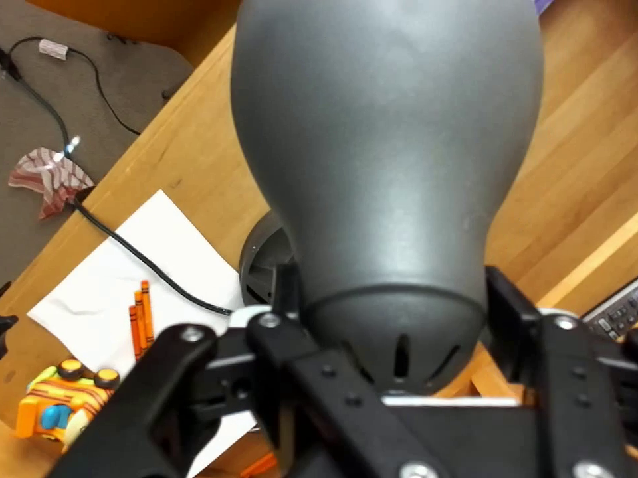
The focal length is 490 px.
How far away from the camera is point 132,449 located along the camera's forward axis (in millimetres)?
80

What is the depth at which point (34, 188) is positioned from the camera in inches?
46.83

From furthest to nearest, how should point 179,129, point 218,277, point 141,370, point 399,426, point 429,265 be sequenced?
point 218,277
point 179,129
point 429,265
point 141,370
point 399,426

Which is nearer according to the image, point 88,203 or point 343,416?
point 343,416

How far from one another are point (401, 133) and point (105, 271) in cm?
48.8

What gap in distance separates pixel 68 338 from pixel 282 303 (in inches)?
20.41

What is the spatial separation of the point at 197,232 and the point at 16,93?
934mm

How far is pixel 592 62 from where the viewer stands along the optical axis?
1.721 feet

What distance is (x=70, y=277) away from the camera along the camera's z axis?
0.540 m

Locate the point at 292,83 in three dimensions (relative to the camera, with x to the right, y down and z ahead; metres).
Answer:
(-0.008, -0.047, 0.146)

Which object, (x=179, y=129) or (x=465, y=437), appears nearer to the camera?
(x=465, y=437)

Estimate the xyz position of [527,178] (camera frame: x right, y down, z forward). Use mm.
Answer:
(229, -67, 552)

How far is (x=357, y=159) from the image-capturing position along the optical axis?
14.1 centimetres

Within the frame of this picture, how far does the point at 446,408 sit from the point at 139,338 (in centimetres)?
52.0

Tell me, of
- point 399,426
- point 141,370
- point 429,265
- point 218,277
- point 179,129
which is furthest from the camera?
point 218,277

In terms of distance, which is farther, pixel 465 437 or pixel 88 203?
pixel 88 203

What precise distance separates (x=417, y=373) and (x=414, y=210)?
0.045 meters

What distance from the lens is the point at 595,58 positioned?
1.718 ft

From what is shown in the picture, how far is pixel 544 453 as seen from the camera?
3.09 inches

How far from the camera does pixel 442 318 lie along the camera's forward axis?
0.133 m

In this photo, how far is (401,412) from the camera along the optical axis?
93 millimetres

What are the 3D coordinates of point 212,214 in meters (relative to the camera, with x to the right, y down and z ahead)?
(-0.119, -0.028, 0.536)
